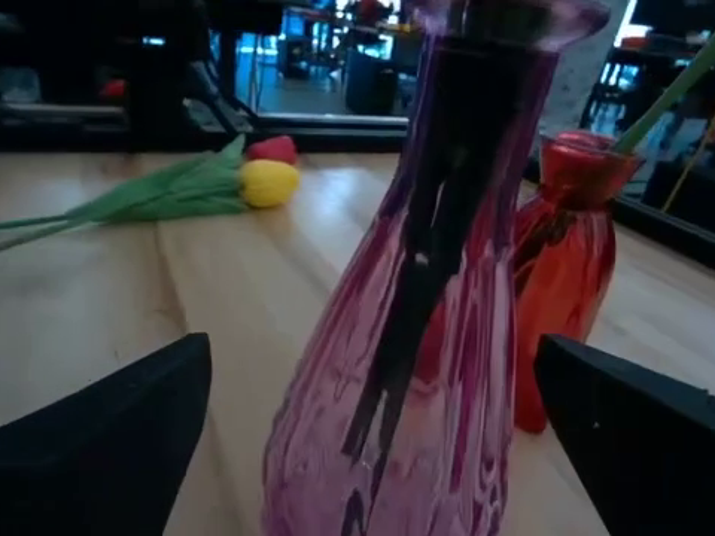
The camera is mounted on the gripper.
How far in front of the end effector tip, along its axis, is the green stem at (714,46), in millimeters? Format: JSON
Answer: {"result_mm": 75}
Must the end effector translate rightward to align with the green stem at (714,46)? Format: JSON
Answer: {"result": true}
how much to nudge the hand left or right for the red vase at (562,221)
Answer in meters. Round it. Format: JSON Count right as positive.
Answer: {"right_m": 0.07}
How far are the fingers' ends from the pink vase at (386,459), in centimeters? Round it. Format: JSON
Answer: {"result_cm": 2}
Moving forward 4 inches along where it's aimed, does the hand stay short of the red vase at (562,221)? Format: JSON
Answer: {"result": false}
